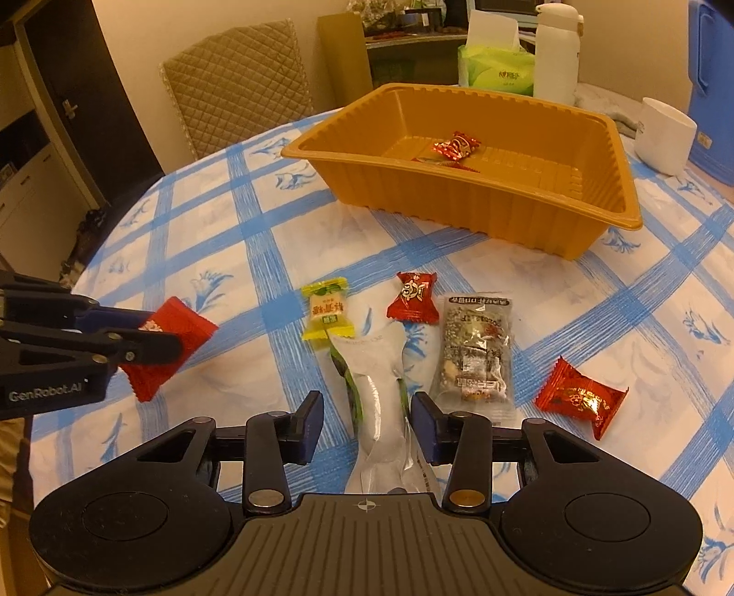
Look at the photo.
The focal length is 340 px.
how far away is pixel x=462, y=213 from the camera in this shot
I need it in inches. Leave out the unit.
9.6
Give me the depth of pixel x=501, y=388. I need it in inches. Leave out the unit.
6.2
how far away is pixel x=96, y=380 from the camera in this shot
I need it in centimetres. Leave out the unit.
10.5
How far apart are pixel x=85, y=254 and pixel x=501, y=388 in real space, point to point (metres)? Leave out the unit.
2.716
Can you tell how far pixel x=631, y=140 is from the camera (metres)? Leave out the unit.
0.345
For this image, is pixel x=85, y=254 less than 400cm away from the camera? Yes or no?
Yes.
